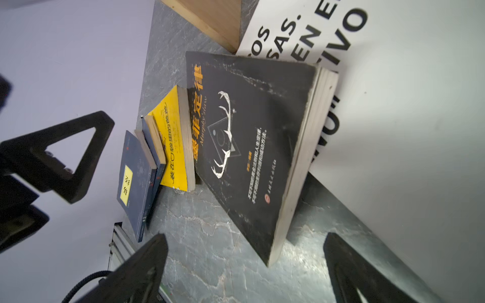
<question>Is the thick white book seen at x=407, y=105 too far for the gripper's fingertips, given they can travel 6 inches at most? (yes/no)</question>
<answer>no</answer>
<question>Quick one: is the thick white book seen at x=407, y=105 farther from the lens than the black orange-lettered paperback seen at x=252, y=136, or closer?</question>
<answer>closer</answer>
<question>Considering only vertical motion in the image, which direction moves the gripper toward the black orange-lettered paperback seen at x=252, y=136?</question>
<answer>up</answer>
